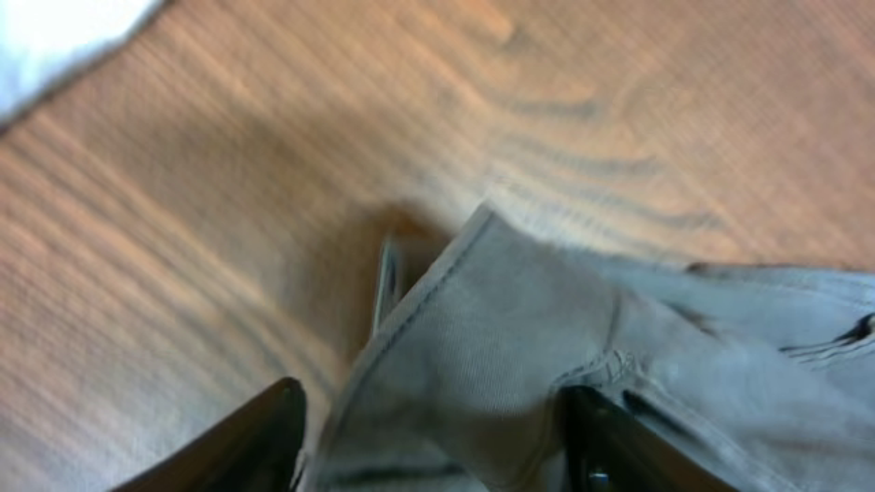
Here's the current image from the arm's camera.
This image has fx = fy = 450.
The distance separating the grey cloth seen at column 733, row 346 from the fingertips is 10.9 cm.
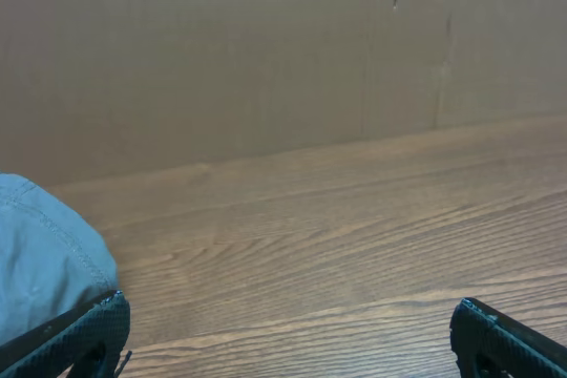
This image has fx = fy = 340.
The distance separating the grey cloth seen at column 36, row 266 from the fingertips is 28.6 cm.
